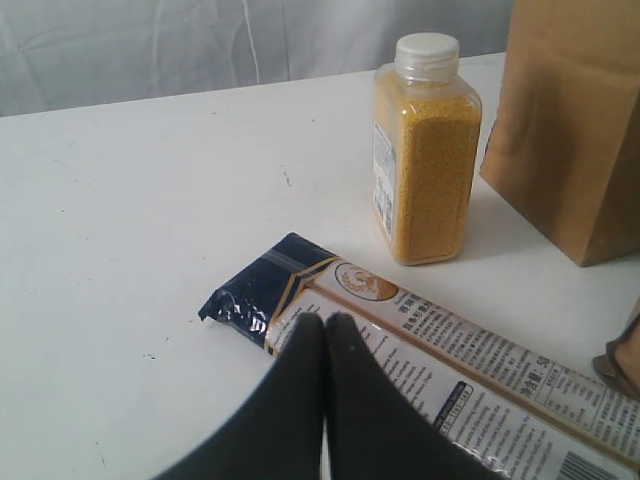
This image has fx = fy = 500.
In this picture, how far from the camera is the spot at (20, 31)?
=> 67.6 cm
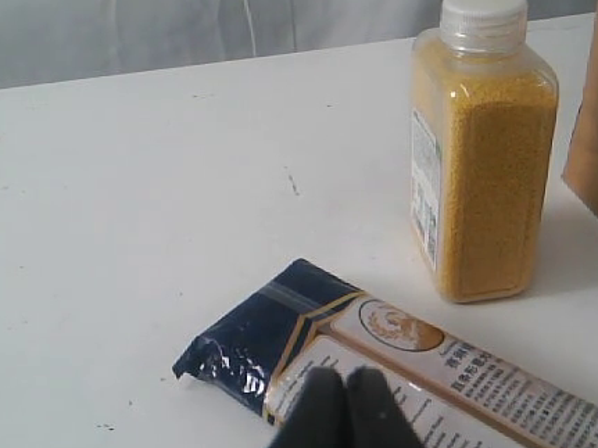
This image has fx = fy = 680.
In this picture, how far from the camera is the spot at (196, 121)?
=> 59.2 cm
